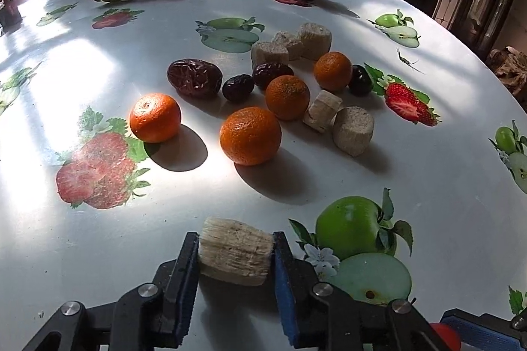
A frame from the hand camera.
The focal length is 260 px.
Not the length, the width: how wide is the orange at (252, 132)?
Probably around 34 mm.
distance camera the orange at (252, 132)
Roughly 138 mm.
